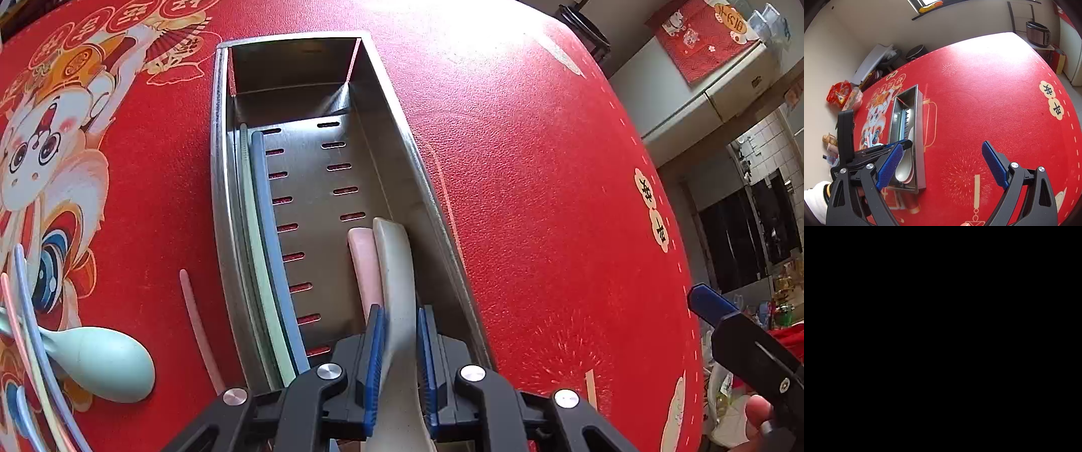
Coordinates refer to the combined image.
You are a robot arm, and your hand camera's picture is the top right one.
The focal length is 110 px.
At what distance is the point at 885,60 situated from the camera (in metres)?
0.934

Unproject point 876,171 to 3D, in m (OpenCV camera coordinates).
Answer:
(-0.053, 0.045, 0.067)

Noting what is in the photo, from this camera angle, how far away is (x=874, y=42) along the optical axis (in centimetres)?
92.4

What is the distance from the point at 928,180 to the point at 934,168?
3.1 centimetres

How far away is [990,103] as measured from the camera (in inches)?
8.81

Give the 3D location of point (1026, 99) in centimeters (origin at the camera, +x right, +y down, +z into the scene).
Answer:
(19.4, -3.6, 18.4)

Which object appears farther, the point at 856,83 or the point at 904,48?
the point at 904,48

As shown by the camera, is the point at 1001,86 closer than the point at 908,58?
Yes

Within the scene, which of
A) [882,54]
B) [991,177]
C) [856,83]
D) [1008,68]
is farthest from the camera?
[882,54]

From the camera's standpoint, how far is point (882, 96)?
47.6cm

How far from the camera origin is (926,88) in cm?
34.4

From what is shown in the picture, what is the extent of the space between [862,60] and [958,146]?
1.475 m

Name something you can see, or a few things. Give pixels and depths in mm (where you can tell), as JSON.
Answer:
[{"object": "tray", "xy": [919, 139], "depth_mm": 241}, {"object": "red printed mat", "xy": [995, 97], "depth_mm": 224}, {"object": "rice cooker", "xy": [1037, 34]}]

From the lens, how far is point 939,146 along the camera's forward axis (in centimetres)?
23.1

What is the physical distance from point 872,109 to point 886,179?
521mm

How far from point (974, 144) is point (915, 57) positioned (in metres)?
1.056

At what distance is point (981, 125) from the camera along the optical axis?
0.694ft

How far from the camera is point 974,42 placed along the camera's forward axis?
369 millimetres
